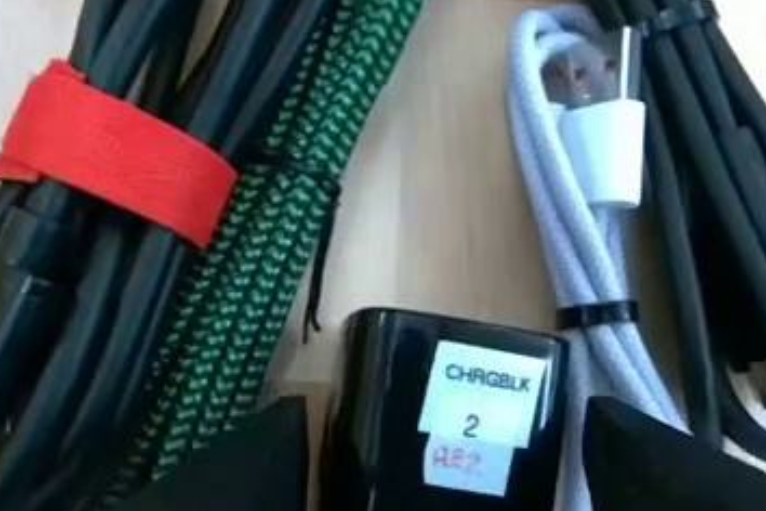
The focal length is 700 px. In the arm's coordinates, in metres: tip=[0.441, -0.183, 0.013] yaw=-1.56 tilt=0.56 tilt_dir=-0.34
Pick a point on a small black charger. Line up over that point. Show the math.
Small black charger: pixel (436, 462)
Where the gripper would land: (453, 428)
Offset right in the image ≈ -0.008 m
Offset up in the image ≈ -0.004 m
Image right, in the arm's axes = (cos(yaw), sin(yaw)) = (cos(-1.56), sin(-1.56)) = (0.011, -1.000)
Image up, in the arm's axes = (-sin(yaw), cos(yaw)) = (1.000, 0.011)
Move = offset right × image right + offset up × image up = -0.008 × (0.011, -1.000) + (-0.004) × (1.000, 0.011) = (-0.004, 0.008) m
Goal = tip + move = (0.441, -0.183) + (-0.004, 0.008) = (0.437, -0.175) m
Length of the move = √((-0.004)² + 0.008²) = 0.009 m
Already lined up (within 0.02 m)? 0.009 < 0.02, so yes
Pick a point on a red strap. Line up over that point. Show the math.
Red strap: pixel (113, 150)
Where the gripper would land: (453, 428)
Offset right in the image ≈ -0.051 m
Offset up in the image ≈ 0.038 m
Image right, in the arm's axes = (cos(yaw), sin(yaw)) = (cos(-1.56), sin(-1.56)) = (0.011, -1.000)
Image up, in the arm's axes = (-sin(yaw), cos(yaw)) = (1.000, 0.011)
Move = offset right × image right + offset up × image up = -0.051 × (0.011, -1.000) + 0.038 × (1.000, 0.011) = (0.037, 0.051) m
Goal = tip + move = (0.441, -0.183) + (0.037, 0.051) = (0.478, -0.132) m
Length of the move = √(0.037² + 0.051²) = 0.063 m
Already lined up (within 0.02 m)? 0.063 ≥ 0.02, so no
